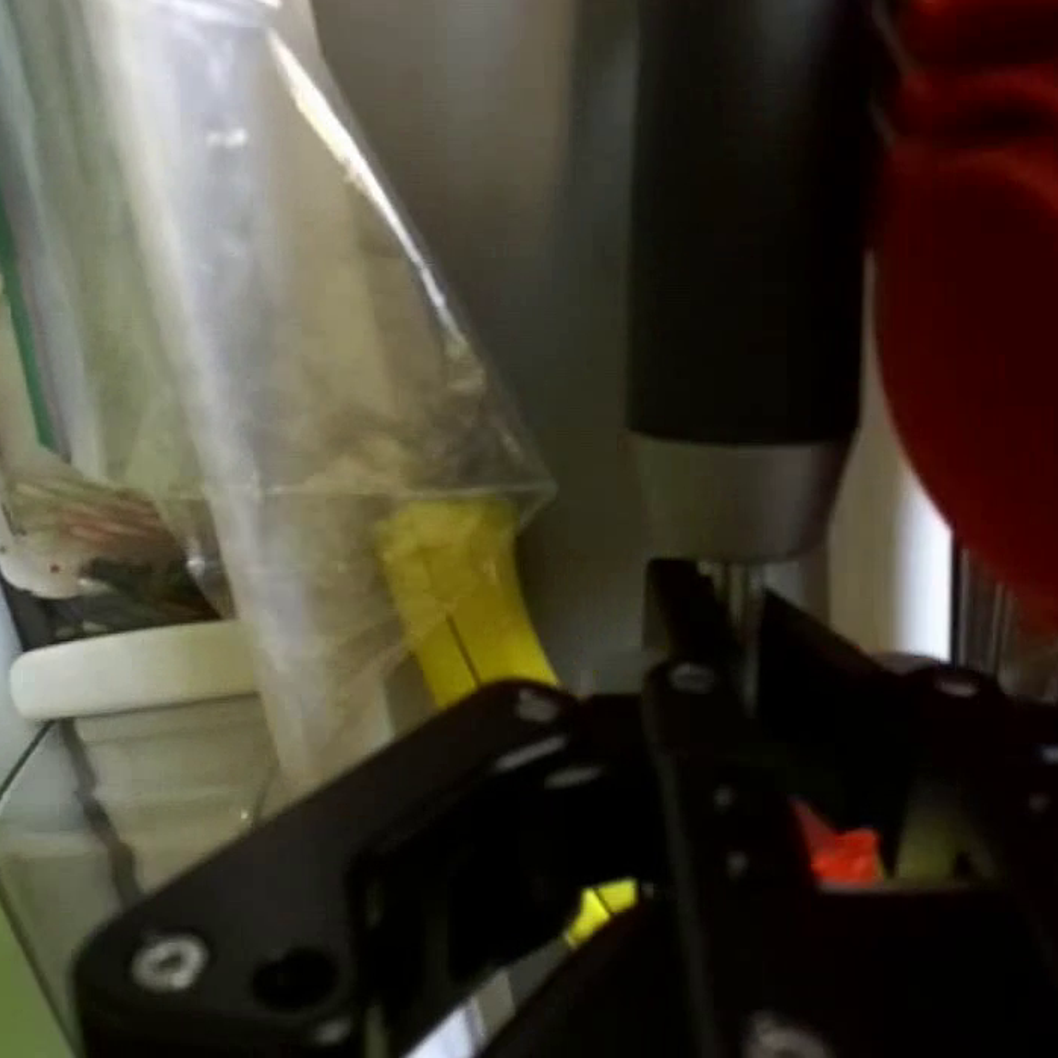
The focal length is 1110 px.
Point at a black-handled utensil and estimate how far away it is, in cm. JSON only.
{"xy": [748, 225], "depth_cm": 13.0}
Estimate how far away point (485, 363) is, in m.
0.186
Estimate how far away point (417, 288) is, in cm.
17.5
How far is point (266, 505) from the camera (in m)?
0.178
